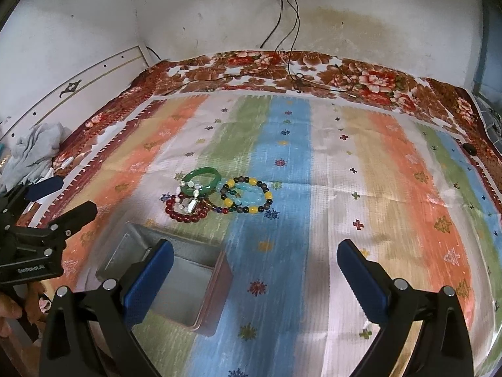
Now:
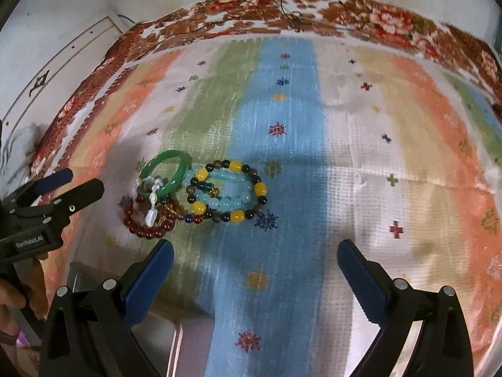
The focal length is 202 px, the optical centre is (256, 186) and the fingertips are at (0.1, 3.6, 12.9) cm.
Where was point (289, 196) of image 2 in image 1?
[287, 200]
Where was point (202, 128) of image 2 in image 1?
[229, 157]
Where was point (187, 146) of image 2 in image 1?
[218, 168]
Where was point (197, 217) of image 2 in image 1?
[225, 209]
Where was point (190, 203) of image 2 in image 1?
[222, 199]
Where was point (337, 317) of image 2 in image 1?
[319, 269]
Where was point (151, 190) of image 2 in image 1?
[195, 188]
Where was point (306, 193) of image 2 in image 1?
[297, 199]
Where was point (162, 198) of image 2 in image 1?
[201, 195]
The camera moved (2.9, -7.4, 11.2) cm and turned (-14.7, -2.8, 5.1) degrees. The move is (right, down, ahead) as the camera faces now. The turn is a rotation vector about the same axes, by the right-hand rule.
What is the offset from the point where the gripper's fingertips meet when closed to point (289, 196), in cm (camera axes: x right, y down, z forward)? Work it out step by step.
Match in image 1: (287, 200)
Lens distortion: small
Corrected for the turn = (287, 200) rotated by (14.7, 2.8, -5.1) degrees = (297, 144)
Disparity in y = 144 − 196 = -52 px
Pixels from centre = 144 − 186 = -42 px
Depth = (focal length × move down − pixels from centre × move ahead) / disparity = (202 × (-7.4) − (-42) × 11.2) / (-52) = (-1494.8 − (-470.4)) / (-52) = -1024.4 / (-52) = 19.7 cm
Right of the camera = (x − centre x) × depth / focal length = (289 − 256) × 19.7 / 202 = 3.2 cm
Down from the camera = (y − centre y) × depth / focal length = (196 − 186) × 19.7 / 202 = 1.0 cm
From the fingertips = (right, down, depth) − fingertips = (3.2, 1.0, 19.7) − (0.1, 3.6, 12.9) = (3.1, -2.6, 6.8) cm
Between the fingers? no
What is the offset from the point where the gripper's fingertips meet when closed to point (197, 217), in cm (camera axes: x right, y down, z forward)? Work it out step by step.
Match in image 1: (225, 209)
Lens distortion: small
Corrected for the turn = (225, 209) rotated by (14.7, 2.8, -5.1) degrees = (235, 159)
Disparity in y = 159 − 217 = -58 px
Pixels from centre = 159 − 186 = -27 px
Depth = (focal length × move down − pixels from centre × move ahead) / disparity = (202 × (-7.4) − (-27) × 11.2) / (-58) = (-1494.8 − (-302.4)) / (-58) = -1192.4 / (-58) = 20.6 cm
Right of the camera ≈ -6.3 cm
Down from the camera ≈ 3.3 cm
From the fingertips = (right, down, depth) − fingertips = (-6.3, 3.3, 20.6) − (0.1, 3.6, 12.9) = (-6.4, -0.3, 7.7) cm
Between the fingers? no
